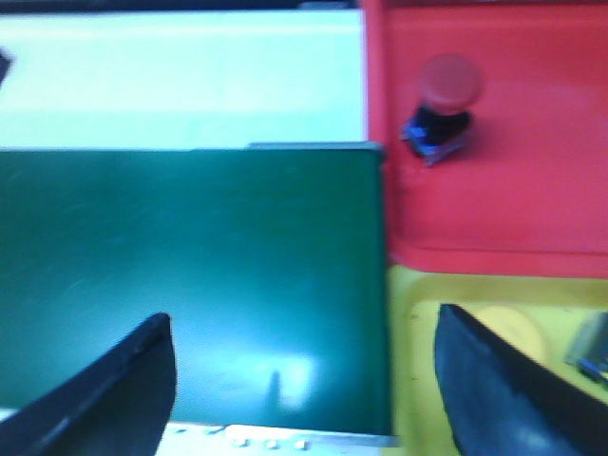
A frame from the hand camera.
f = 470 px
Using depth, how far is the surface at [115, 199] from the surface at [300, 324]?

I get 127 millimetres.

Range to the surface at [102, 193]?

I'd estimate 269 millimetres.

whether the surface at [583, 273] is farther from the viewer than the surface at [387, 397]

Yes

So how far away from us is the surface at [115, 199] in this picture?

About 267 millimetres.

